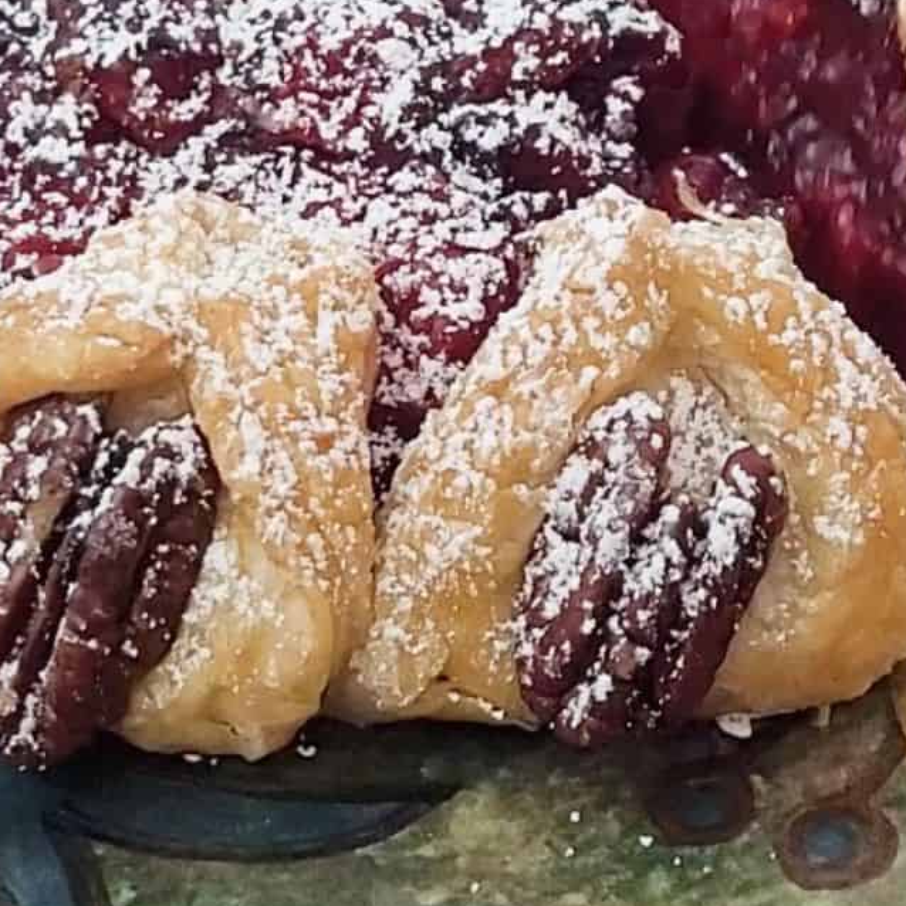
the pecan embedded in crust @ 636,574 grip opening: 0.8 inches
